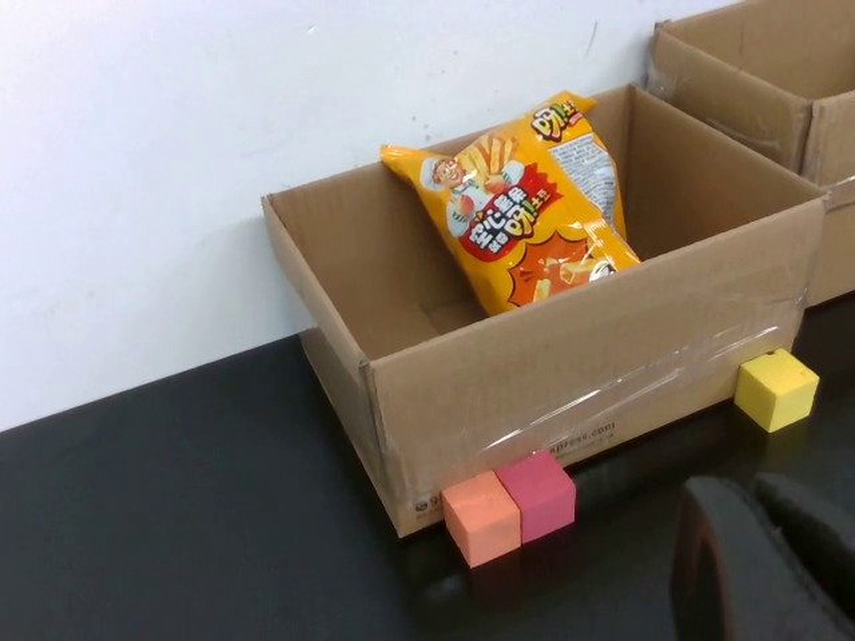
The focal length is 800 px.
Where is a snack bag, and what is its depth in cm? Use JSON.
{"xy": [528, 214], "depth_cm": 55.5}
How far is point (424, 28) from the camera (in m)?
0.589
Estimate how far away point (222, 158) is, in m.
0.584
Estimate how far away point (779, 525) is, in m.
0.097
